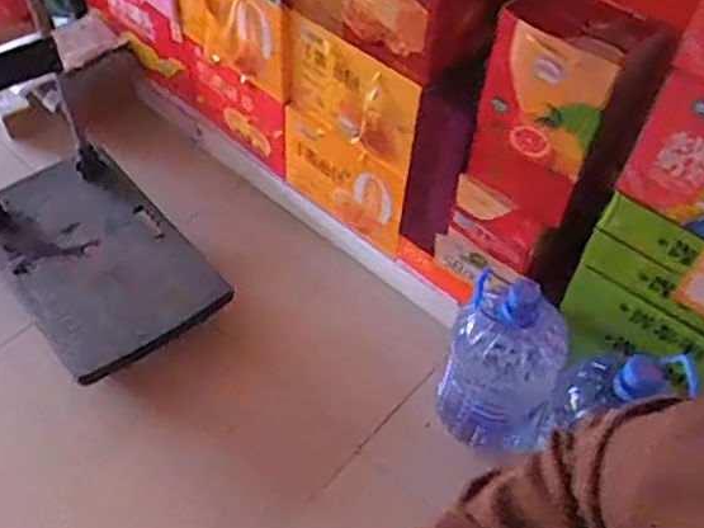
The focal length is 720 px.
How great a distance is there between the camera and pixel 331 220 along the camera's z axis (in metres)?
1.911

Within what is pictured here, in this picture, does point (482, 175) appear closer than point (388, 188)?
Yes

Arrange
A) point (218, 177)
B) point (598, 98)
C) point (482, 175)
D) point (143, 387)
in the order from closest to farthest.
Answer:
point (598, 98) → point (482, 175) → point (143, 387) → point (218, 177)

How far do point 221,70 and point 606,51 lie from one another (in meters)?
1.101

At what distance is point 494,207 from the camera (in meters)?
1.465

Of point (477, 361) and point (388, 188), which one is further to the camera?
point (388, 188)

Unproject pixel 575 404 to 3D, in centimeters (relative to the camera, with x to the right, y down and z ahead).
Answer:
(41.9, 26.3, 133.6)

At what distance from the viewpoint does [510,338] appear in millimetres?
1378

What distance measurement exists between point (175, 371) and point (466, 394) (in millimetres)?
653

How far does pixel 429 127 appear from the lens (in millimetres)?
1663

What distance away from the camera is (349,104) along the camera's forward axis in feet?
5.469

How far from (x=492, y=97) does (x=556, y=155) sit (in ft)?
0.527

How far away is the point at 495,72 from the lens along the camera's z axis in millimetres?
1255

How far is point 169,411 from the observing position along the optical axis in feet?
5.388

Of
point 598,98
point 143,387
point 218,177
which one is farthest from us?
point 218,177

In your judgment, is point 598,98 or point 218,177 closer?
point 598,98

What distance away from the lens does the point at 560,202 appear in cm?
138.8

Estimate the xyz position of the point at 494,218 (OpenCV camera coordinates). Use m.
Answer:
(0.293, -0.093, 1.473)

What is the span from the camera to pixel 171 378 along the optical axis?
64.53 inches

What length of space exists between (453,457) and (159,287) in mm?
798

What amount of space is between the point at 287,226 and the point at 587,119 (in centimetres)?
100.4

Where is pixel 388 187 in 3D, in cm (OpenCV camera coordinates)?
(8.9, -18.5, 172.7)

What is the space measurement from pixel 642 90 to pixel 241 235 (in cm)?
120.7
